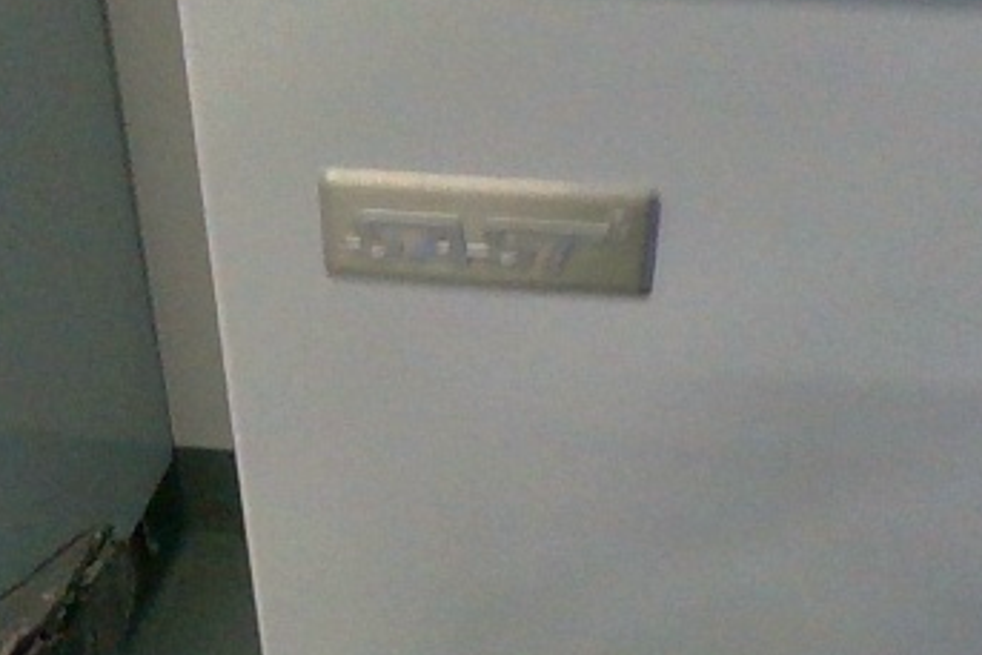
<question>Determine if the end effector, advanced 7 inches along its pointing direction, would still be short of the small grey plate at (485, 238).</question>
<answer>no</answer>
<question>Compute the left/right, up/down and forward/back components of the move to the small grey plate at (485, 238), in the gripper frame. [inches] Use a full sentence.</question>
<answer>You'd move 0.3 inches to the left, 1.4 inches down and 5.8 inches forward.</answer>
